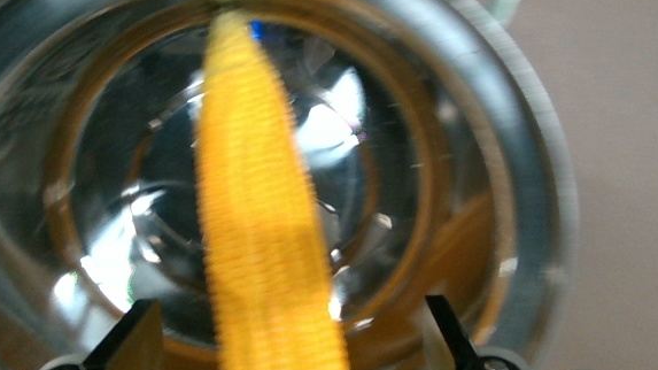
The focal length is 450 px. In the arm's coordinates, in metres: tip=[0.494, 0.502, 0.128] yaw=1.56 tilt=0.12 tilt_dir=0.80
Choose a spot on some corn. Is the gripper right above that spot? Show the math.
Corn: pixel (258, 208)
Going straight down, the gripper lands at: (291, 261)
Gap right in the picture ≈ -0.013 m
Gap up in the picture ≈ 0.023 m
Picture right, in the arm's axes = (cos(yaw), sin(yaw)) = (cos(1.56), sin(1.56)) = (0.011, 1.000)
Picture up, in the arm's axes = (-sin(yaw), cos(yaw)) = (-1.000, 0.011)
Move = gap right × picture right + gap up × picture up = -0.013 × (0.011, 1.000) + 0.023 × (-1.000, 0.011) = (-0.023, -0.013) m
Goal = tip + move = (0.494, 0.502) + (-0.023, -0.013) = (0.471, 0.489) m
Distance to move = √((-0.023)² + (-0.013)²) = 0.026 m
Lined up (within 0.02 m)? 0.026 ≥ 0.02, so no
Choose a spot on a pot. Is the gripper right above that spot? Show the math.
Pot: pixel (505, 126)
Going straight down, the gripper lands at: (291, 261)
Gap right in the picture ≈ 0.078 m
Gap up in the picture ≈ 0.064 m
Picture right, in the arm's axes = (cos(yaw), sin(yaw)) = (cos(1.56), sin(1.56)) = (0.011, 1.000)
Picture up, in the arm's axes = (-sin(yaw), cos(yaw)) = (-1.000, 0.011)
Move = gap right × picture right + gap up × picture up = 0.078 × (0.011, 1.000) + 0.064 × (-1.000, 0.011) = (-0.063, 0.079) m
Goal = tip + move = (0.494, 0.502) + (-0.063, 0.079) = (0.431, 0.581) m
Distance to move = √((-0.063)² + 0.079²) = 0.101 m
Lined up (within 0.02 m)? 0.101 ≥ 0.02, so no
